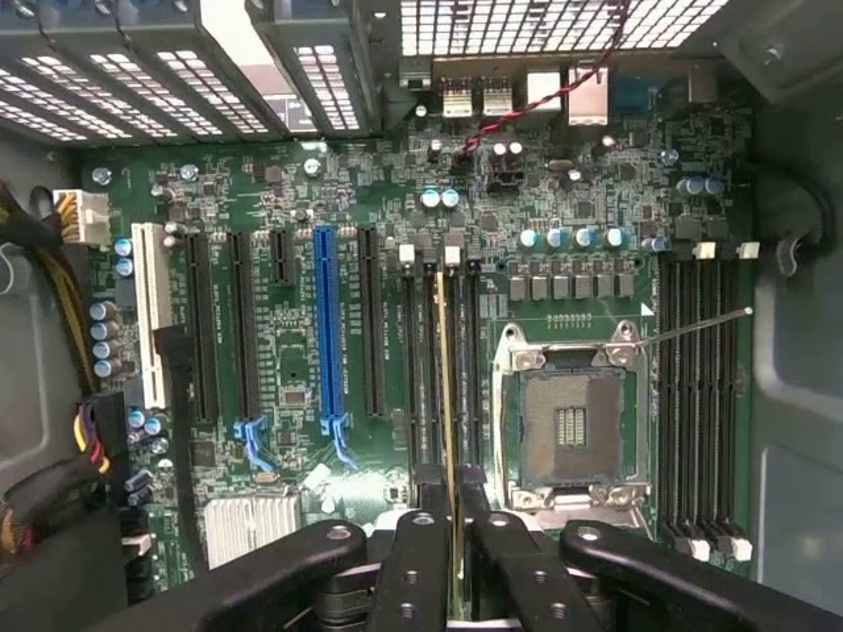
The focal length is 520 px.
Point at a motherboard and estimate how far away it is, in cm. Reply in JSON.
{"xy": [318, 266], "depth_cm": 24.2}
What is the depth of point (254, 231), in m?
0.249
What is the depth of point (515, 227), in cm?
24.9
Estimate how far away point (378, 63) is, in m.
0.210
